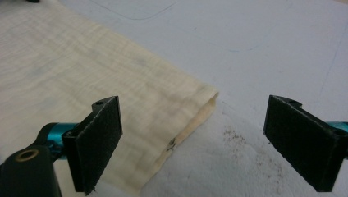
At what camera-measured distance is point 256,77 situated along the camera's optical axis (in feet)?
0.568

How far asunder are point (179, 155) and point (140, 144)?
0.101 feet

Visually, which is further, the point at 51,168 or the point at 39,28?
the point at 39,28

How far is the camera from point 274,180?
11.9 centimetres

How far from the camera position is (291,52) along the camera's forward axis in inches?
7.66

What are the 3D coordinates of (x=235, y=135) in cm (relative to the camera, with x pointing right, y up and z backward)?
(4.8, -2.9, -13.8)

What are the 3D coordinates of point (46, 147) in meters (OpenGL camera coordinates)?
(-0.044, -0.017, -0.061)

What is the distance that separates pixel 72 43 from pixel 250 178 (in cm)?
22.1

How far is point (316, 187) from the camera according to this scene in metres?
0.065

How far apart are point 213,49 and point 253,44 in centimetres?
4.7

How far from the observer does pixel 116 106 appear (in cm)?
9.9

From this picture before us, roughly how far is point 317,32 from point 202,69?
160mm

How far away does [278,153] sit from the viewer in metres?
0.130

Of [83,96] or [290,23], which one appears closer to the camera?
[83,96]

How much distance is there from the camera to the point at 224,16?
0.235 metres

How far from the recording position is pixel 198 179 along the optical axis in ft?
0.393

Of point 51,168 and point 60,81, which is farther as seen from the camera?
point 60,81
